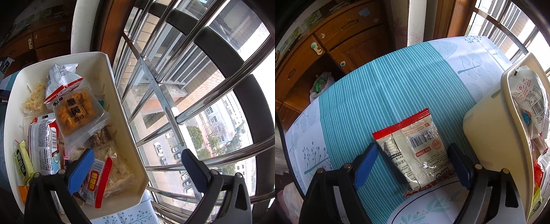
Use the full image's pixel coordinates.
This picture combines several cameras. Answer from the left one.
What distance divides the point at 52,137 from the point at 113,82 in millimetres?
143

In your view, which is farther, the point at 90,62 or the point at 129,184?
the point at 90,62

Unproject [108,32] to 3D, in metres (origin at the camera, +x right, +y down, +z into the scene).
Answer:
(-0.143, -0.411, 0.365)

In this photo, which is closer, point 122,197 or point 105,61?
point 122,197

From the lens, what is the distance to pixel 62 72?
15.7cm

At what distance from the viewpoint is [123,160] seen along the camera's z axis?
0.534ft

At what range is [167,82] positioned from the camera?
0.841 ft

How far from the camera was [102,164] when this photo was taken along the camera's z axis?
0.141 m

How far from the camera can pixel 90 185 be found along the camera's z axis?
121mm

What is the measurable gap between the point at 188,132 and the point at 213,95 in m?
0.114

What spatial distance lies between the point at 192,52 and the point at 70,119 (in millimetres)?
280

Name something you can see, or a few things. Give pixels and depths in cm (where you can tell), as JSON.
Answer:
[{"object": "cream bin", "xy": [118, 104], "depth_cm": 17.7}, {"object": "desk", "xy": [127, 218]}, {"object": "white packet", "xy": [62, 77], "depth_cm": 15.6}, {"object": "orange snack pack", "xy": [77, 112], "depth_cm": 16.4}, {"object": "green packet", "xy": [22, 160]}, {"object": "window bars", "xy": [189, 72]}]

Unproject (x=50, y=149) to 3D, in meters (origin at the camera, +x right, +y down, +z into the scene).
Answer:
(-0.128, 0.045, 0.110)

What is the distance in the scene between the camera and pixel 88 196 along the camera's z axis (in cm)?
11.7

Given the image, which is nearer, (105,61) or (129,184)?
(129,184)

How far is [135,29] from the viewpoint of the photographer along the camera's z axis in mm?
294

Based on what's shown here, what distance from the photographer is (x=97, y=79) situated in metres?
0.272

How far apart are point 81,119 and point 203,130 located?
0.783ft
